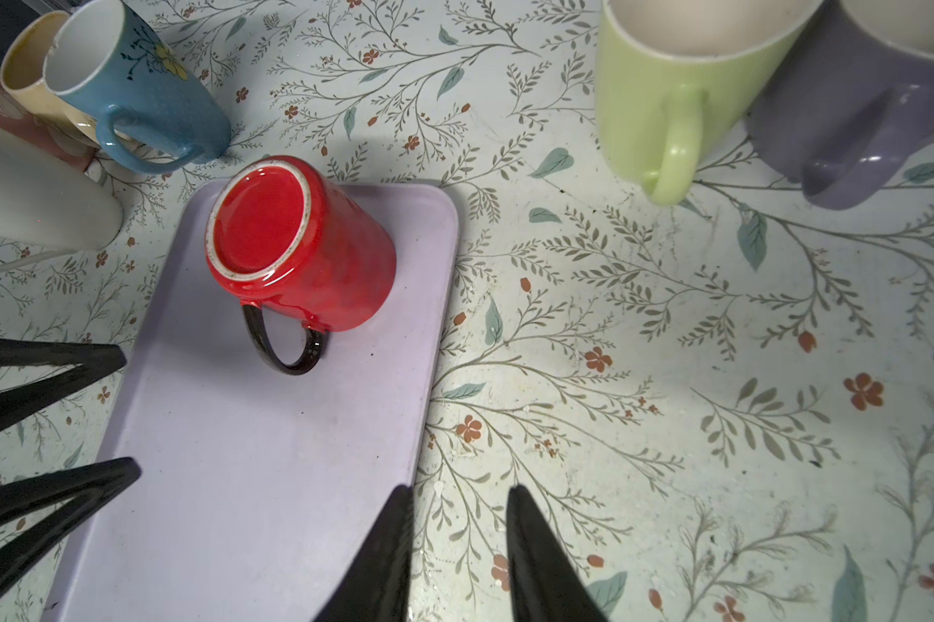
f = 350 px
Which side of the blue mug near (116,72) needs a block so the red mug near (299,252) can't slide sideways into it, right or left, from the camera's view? right
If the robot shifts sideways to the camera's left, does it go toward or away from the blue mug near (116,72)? toward
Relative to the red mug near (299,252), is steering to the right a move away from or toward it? away from
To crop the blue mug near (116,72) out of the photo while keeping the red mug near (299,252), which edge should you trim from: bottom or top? top
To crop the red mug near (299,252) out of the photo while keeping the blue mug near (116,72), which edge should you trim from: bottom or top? bottom
